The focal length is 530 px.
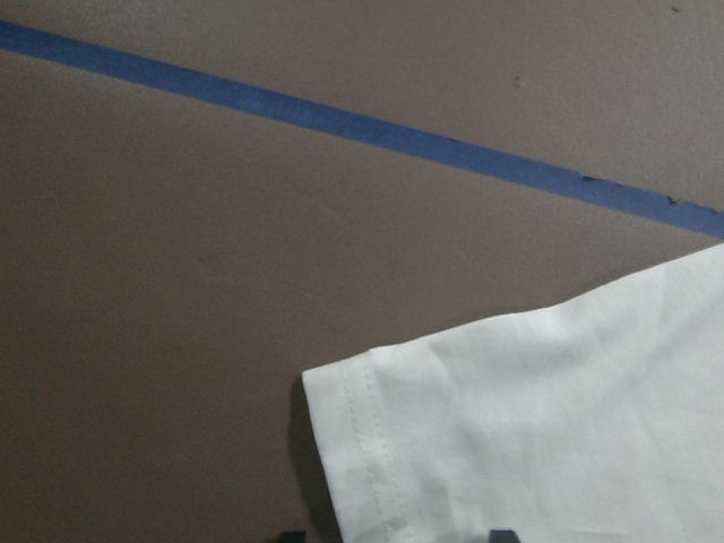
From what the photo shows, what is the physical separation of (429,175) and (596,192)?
0.057 m

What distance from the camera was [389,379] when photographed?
157mm

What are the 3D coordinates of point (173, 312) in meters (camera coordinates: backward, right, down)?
(-0.160, -0.057, 0.012)

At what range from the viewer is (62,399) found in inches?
6.00

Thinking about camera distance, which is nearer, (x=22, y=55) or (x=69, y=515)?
(x=69, y=515)

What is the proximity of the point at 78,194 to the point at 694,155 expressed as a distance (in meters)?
0.206

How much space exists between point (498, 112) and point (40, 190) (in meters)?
0.152

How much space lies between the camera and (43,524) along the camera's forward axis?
0.476 ft

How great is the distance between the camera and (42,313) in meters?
0.157

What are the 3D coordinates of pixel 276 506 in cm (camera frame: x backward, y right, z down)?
(-15.0, -2.4, 6.6)

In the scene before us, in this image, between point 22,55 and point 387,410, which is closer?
point 387,410

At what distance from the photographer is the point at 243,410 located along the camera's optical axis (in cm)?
15.5

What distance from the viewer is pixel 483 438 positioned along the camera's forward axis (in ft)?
0.510

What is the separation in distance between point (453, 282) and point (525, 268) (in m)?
0.024

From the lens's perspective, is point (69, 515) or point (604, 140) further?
point (604, 140)

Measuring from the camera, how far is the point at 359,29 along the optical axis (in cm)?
18.5

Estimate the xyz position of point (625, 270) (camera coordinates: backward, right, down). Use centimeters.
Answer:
(-17.2, 8.6, -0.1)

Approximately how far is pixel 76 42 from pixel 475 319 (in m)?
0.162

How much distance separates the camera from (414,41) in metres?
0.185

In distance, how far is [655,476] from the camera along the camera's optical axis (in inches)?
6.18

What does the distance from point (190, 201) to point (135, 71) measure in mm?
50
